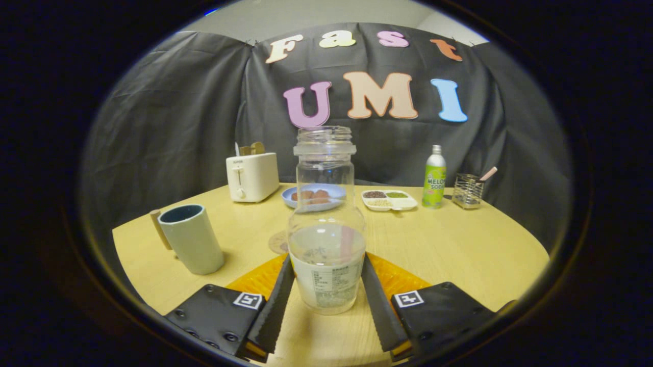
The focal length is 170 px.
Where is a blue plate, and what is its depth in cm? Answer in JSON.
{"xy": [336, 191], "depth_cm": 10.3}
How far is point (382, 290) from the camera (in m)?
0.081
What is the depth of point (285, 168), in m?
0.969
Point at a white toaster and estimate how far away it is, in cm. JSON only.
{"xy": [252, 171], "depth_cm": 46.8}
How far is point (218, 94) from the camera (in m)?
0.725
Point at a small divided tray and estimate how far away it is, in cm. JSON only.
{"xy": [379, 203], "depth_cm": 42.3}
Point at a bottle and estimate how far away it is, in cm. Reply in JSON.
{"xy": [325, 232], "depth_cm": 10.2}
